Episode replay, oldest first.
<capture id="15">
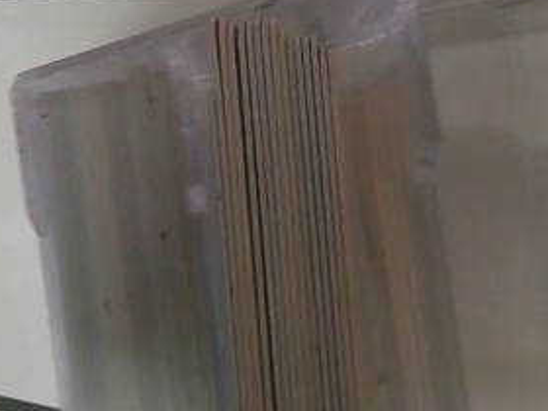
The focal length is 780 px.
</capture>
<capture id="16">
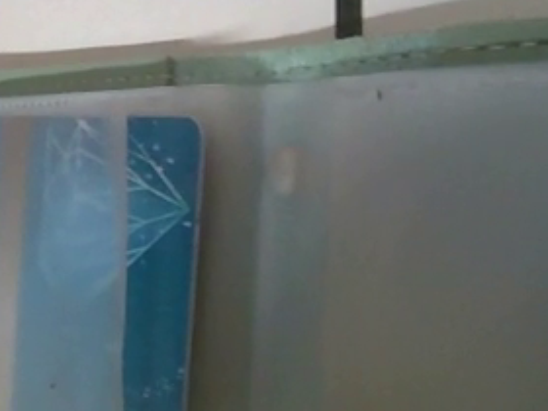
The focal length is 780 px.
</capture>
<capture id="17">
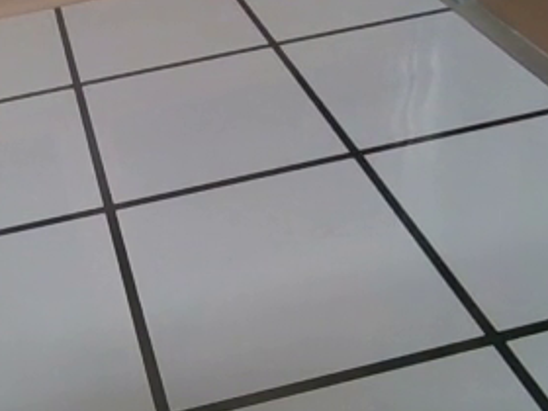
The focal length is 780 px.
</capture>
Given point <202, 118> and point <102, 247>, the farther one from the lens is point <202, 118>.
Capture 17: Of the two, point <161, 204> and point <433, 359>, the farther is point <161, 204>.
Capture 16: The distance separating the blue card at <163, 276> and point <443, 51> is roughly 4.5 centimeters.
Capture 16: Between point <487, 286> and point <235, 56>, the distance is 4.6 centimeters.
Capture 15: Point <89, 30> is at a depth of 17.1 centimeters.
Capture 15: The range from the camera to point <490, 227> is 14.9 centimeters.
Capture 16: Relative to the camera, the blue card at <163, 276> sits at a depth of 10.4 centimeters.
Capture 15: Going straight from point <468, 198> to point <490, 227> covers 0.6 centimeters.
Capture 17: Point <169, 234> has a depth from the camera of 28.2 centimeters.
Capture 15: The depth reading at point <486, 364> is 15.0 centimeters.
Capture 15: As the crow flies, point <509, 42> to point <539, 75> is 0.8 centimeters.
